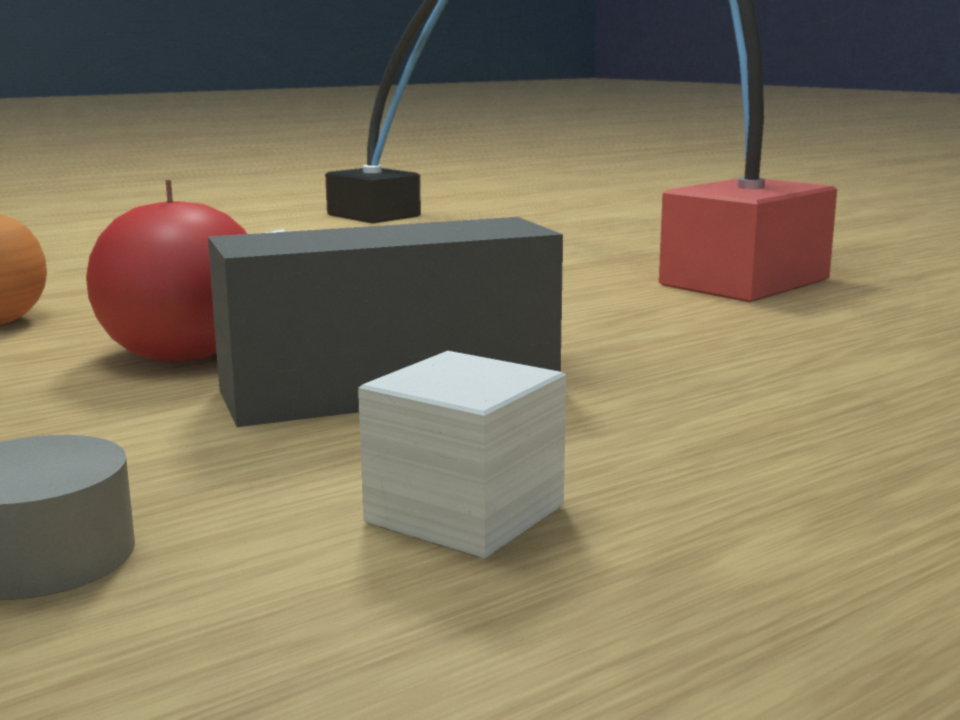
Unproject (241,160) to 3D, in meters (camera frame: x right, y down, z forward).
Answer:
(-0.286, -0.239, 1.315)

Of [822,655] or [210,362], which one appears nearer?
[822,655]

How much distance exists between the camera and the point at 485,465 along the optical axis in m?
0.30

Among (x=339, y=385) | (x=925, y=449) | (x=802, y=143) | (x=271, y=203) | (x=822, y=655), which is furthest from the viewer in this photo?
(x=802, y=143)

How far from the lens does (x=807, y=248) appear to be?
25.10 inches

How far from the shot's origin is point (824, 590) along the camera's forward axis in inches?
11.59

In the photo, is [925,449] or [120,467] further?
[925,449]

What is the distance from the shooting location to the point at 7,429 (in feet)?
1.37

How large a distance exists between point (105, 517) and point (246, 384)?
120 mm

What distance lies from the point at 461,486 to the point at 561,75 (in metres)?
3.48

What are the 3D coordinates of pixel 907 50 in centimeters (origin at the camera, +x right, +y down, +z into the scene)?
(108.1, -78.3, 277.5)

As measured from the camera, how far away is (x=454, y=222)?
47.5 centimetres

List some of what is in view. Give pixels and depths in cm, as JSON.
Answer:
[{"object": "cube", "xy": [462, 450], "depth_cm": 30.6}]

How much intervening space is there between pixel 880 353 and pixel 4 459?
380 millimetres

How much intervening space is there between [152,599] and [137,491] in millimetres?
76

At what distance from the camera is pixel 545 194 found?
40.34 inches

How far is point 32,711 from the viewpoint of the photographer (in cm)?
24.3

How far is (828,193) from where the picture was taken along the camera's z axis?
64.1 centimetres
